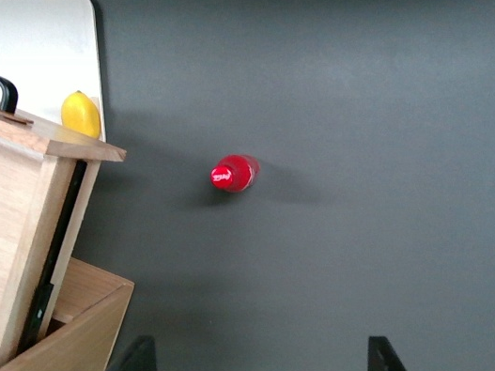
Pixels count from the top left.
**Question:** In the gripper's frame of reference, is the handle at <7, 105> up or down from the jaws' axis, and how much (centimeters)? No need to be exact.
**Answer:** 14 centimeters up

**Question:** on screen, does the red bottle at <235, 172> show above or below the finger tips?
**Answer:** above

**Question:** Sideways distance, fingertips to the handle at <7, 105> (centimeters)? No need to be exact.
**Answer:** 26 centimeters to the left

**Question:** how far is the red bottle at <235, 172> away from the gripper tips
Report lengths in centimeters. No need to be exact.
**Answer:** 32 centimeters

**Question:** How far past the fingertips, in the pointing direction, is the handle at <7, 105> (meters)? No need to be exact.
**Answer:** 0.22 meters

